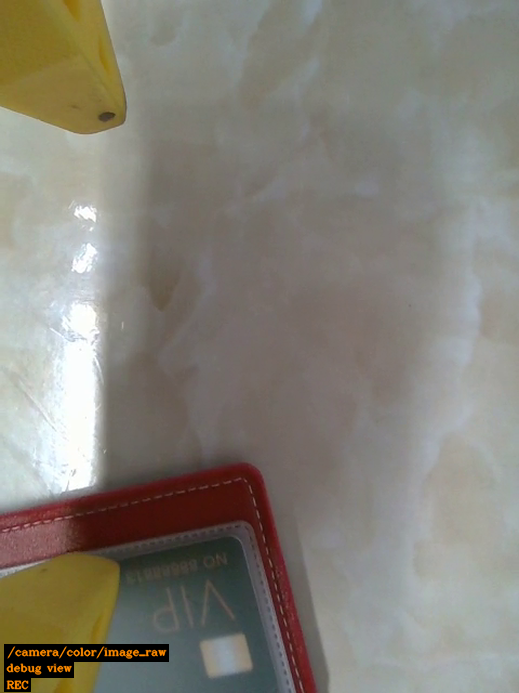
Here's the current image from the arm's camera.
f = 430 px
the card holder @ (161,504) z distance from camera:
10.2 cm
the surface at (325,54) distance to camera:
10.5 cm
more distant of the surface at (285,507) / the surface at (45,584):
the surface at (285,507)
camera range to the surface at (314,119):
10.5 cm
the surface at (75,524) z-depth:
10.5 cm
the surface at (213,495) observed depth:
10.0 cm
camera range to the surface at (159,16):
11.1 cm
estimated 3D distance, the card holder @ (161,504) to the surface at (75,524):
2.4 cm
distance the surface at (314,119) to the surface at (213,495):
9.5 cm
